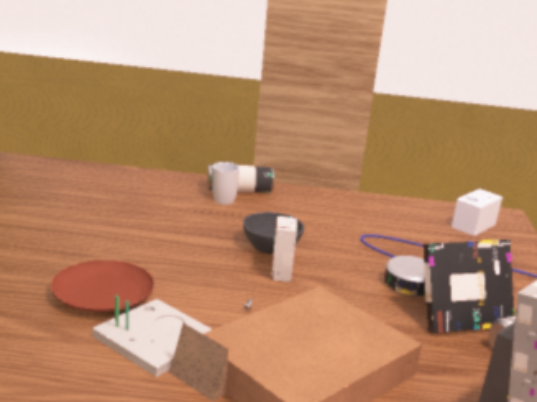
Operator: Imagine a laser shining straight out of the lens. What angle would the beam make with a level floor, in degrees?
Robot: 22°
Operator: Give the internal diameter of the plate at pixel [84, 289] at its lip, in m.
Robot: 0.145 m
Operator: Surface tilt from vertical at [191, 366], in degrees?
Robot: 17°
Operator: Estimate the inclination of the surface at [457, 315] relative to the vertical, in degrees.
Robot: 29°
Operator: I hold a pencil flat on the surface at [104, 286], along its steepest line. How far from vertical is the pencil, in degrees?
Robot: 90°
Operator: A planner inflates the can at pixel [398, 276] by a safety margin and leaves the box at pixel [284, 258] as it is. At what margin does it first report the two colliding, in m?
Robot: 0.154 m
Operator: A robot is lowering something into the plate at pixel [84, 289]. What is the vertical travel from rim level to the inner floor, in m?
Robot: 0.015 m
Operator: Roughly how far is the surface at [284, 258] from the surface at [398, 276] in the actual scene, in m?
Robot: 0.183 m
